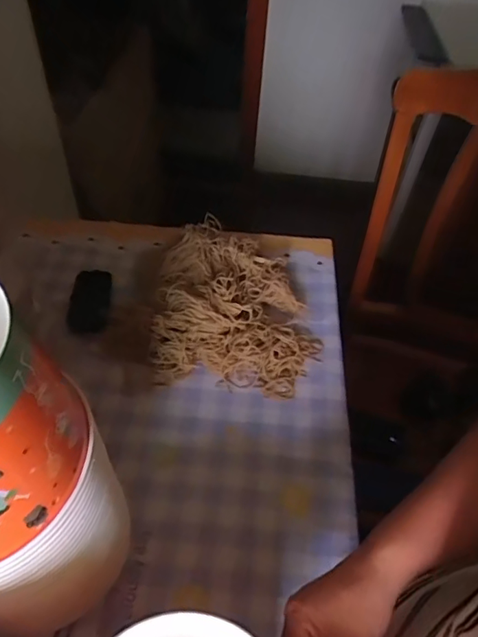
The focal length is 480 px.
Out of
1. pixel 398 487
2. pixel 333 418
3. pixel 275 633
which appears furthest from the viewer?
pixel 398 487

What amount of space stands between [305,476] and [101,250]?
50.2 centimetres

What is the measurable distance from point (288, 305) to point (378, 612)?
1.435 feet

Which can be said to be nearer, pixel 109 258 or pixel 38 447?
pixel 38 447

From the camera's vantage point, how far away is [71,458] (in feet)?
1.062

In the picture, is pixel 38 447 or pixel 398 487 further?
pixel 398 487

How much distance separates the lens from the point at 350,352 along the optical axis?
3.759 feet

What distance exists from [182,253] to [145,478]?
0.319m

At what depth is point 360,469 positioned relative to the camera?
93.3 cm

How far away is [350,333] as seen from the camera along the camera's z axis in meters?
1.148

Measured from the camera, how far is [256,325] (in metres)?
0.669

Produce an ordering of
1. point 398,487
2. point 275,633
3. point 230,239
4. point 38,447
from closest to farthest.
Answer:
point 38,447 → point 275,633 → point 230,239 → point 398,487

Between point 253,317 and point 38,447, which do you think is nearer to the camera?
point 38,447

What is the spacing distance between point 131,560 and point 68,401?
26.1cm

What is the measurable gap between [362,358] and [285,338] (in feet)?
1.748

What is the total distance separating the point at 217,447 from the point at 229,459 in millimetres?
22

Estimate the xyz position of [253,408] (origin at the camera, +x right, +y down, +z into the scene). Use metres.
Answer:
(0.019, 0.117, 0.625)

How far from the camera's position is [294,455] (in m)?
0.585

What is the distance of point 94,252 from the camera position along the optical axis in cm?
82.1

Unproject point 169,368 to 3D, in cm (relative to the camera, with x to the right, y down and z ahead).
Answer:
(-9.2, 6.6, 63.5)

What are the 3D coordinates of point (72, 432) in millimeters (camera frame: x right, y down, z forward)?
(-112, 77, 324)

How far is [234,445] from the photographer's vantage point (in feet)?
1.939

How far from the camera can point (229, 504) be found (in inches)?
21.38
